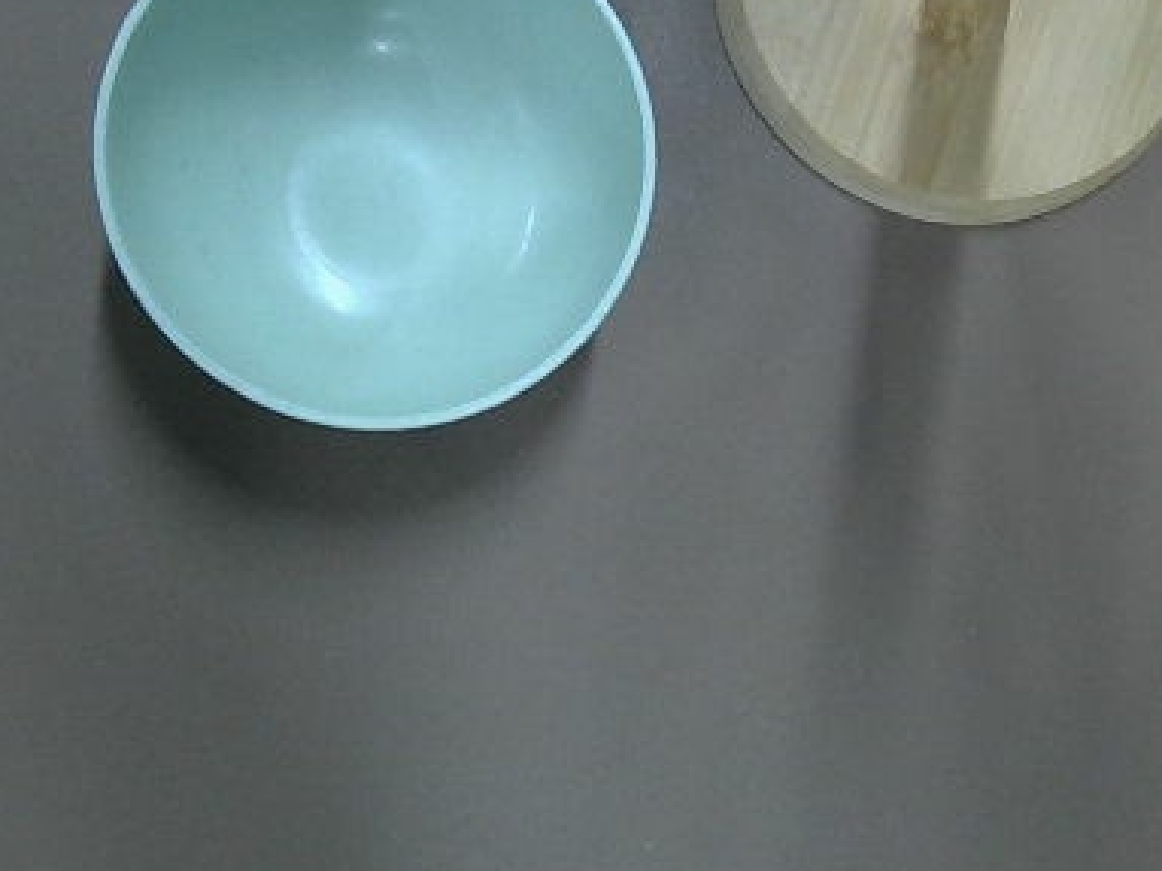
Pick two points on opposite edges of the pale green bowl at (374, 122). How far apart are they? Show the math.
Actual size ≈ 13.3 cm
Opposite edges: (95, 154), (653, 154)
Size in pixels = 653 - 95 = 558 px
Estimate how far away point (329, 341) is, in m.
0.371
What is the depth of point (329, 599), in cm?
38.5
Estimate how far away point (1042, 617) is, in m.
0.405
